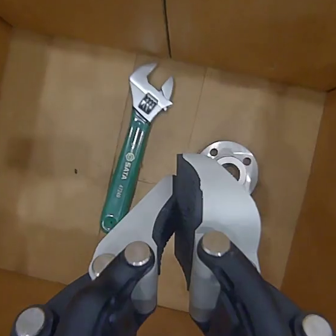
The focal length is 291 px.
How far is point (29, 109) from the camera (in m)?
0.265
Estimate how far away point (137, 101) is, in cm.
25.4
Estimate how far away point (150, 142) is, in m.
0.267
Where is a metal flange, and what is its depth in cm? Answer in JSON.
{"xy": [227, 155], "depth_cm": 25.6}
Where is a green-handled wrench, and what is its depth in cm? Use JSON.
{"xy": [136, 144], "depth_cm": 25.4}
